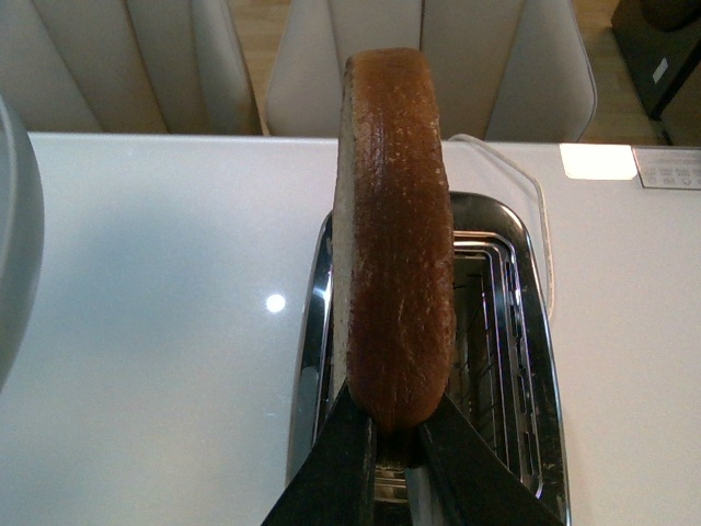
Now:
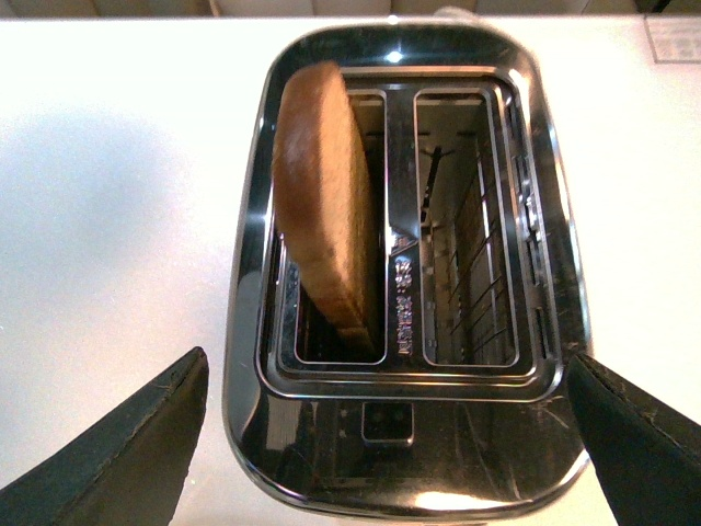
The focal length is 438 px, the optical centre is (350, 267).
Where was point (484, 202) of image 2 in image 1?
[487, 335]
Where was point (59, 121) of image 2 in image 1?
[133, 221]
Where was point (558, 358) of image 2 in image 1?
[539, 475]
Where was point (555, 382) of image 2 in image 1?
[537, 495]
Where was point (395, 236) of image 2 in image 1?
hidden
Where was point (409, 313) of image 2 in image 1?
hidden
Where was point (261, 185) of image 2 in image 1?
[316, 321]
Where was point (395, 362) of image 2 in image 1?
hidden
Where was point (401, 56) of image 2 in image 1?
hidden
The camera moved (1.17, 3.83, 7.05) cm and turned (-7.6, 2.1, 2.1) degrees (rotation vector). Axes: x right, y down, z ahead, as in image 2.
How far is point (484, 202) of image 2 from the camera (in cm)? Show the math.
In image 1: (487, 335)
Lens distortion: small
Without the rotation = (487, 335) rotated by (7.6, -2.1, -2.1) degrees = (469, 271)
Disparity in y = 271 − 202 = 69 px
Pixels from centre = 271 − 267 = 4 px
Depth = (focal length × move down − pixels from centre × move ahead) / disparity = (438 × 3.83 − 4 × 7.05) / 69 = (1677.54 − 28.2) / 69 = 1649.34 / 69 = 23.9 cm
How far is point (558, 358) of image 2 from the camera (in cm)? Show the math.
In image 1: (539, 475)
Lens distortion: small
Without the rotation = (539, 475) rotated by (7.6, -2.1, -2.1) degrees = (517, 399)
Disparity in x = 517 − 558 = -41 px
Pixels from centre = 517 − 350 = 167 px
Depth = (focal length × move right − pixels from centre × move ahead) / disparity = (438 × 1.17 − 167 × 7.05) / (-41) = (512.46 − 1177.35) / (-41) = -664.89 / (-41) = 16.2 cm
